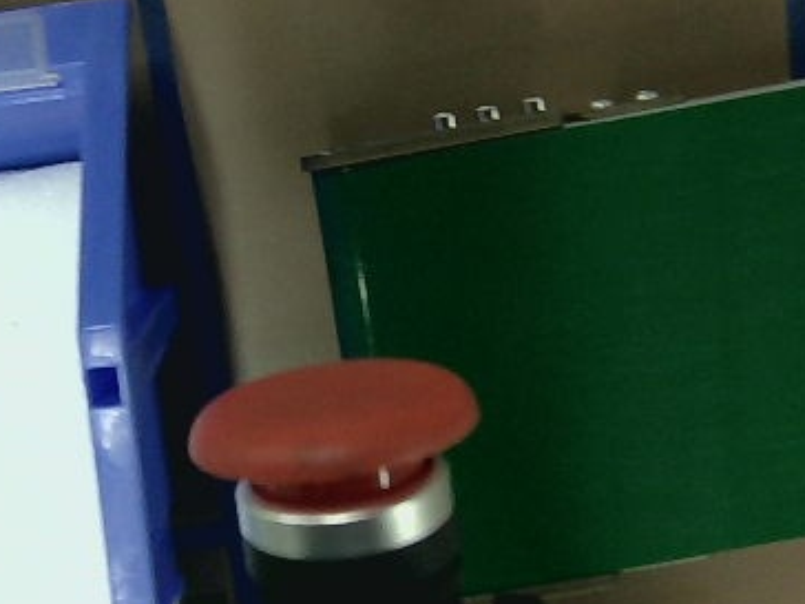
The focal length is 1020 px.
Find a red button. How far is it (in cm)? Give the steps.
Pixel: (339, 434)
Edge pixels: (194, 457), (478, 412)
Size in the image = √((478 - 194)² + (457 - 412)²) = 288 px
Real size ≈ 4.4 cm
Distance from the camera = focal length · real size / size in the image = 1020 · 4.4 / 288 = 15.6 cm
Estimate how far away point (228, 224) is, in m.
0.385
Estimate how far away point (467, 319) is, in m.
0.312
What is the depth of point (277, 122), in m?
0.386
